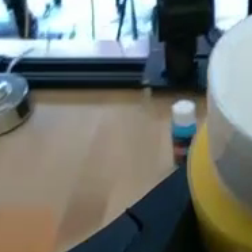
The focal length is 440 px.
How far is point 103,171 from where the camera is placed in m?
0.602

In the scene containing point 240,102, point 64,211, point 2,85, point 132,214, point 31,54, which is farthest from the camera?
point 31,54

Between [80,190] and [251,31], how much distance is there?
0.531 metres

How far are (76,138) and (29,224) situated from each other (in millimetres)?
153

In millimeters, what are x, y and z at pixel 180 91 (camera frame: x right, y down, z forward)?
(92, -57, 723)

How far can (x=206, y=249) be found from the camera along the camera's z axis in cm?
8.4

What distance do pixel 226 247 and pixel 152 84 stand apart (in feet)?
2.119

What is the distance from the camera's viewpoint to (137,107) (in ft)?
2.314

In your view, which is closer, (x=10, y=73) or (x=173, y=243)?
(x=173, y=243)

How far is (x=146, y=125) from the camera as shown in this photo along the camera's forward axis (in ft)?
2.189

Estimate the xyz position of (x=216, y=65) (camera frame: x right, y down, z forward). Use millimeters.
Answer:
(12, -8, 59)

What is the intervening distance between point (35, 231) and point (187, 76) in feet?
1.071

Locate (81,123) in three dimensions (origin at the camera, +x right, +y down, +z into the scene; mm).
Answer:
(-62, -4, 691)

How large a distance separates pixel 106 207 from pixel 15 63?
1.250 feet

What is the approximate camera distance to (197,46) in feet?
2.294

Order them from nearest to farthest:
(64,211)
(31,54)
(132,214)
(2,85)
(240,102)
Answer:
(240,102)
(132,214)
(64,211)
(2,85)
(31,54)

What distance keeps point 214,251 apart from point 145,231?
0.018m

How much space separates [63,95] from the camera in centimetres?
76.0

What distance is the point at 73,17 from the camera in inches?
112.47

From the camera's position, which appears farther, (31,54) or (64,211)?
(31,54)

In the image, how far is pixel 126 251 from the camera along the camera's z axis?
0.064 m

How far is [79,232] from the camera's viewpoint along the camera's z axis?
52.8cm

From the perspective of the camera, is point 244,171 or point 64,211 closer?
point 244,171
